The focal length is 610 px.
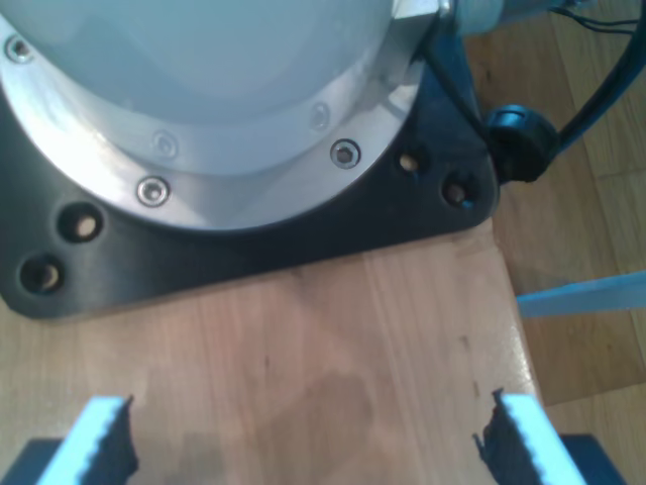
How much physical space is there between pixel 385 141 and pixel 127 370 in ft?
0.318

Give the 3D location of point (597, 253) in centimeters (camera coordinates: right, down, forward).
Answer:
(44.1, 1.0, 100.4)

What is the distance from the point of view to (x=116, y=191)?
16.1 centimetres

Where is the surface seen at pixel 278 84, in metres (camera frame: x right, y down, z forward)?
(-0.007, -0.024, 0.092)

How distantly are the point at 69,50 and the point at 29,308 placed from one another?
0.108m

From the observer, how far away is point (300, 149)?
0.428 ft

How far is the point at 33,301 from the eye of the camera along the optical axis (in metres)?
0.171

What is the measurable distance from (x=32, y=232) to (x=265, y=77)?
11.4 centimetres

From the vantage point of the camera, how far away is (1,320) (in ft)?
0.573

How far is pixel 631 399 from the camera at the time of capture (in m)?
0.975

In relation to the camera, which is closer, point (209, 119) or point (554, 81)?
point (209, 119)

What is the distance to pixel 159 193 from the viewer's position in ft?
0.530

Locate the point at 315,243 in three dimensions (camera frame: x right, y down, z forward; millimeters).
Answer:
(-2, -1, 172)

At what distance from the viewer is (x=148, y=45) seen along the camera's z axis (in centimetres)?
7.8

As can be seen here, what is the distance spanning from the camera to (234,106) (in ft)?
0.318

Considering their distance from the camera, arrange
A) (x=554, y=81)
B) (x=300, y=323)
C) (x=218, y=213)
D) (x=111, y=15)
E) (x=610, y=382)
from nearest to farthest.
(x=111, y=15), (x=218, y=213), (x=300, y=323), (x=610, y=382), (x=554, y=81)

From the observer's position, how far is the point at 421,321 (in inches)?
7.34

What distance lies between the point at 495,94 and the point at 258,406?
97.2 centimetres

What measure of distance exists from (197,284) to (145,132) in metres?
0.073

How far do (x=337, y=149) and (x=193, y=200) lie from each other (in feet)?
0.140

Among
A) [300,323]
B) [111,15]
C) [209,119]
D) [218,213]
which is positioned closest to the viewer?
[111,15]

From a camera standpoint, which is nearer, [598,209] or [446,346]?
[446,346]

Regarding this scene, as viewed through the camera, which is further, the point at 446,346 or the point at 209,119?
the point at 446,346
